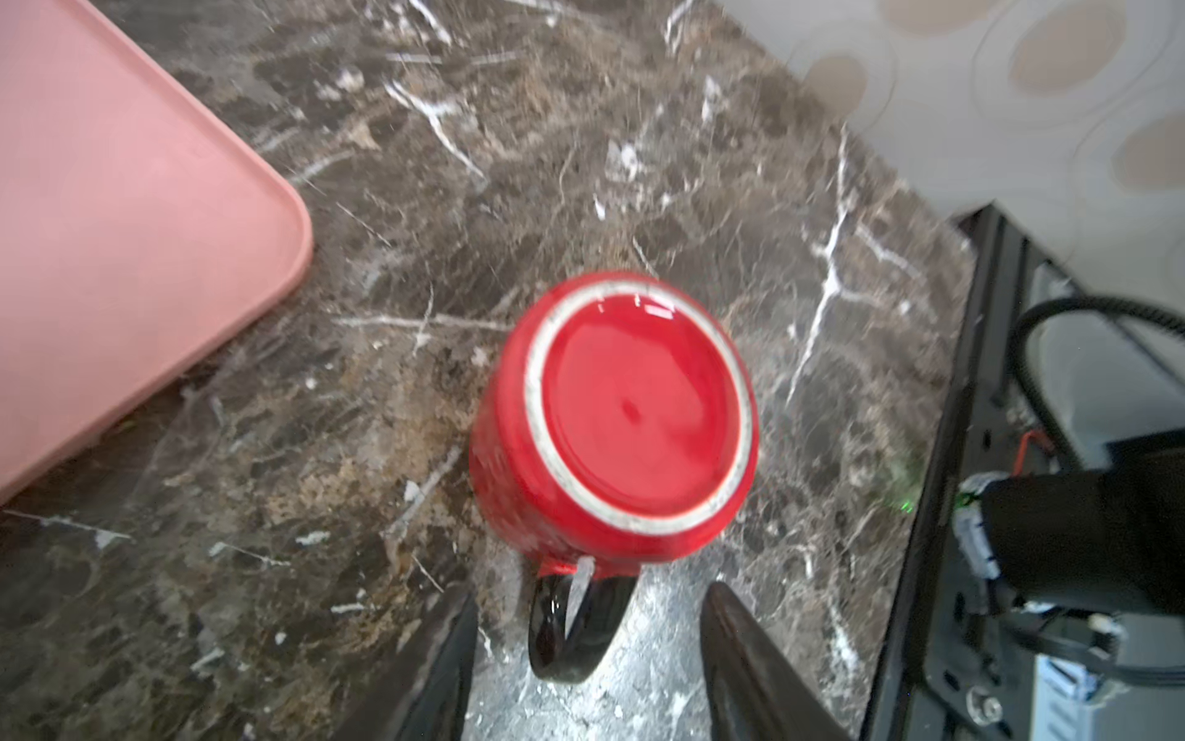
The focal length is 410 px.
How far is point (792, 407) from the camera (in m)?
0.243
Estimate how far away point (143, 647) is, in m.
0.131
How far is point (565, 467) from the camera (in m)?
0.103
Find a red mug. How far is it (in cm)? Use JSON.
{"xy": [615, 436], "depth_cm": 11.0}
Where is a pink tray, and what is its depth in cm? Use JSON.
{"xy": [158, 233], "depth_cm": 16.7}
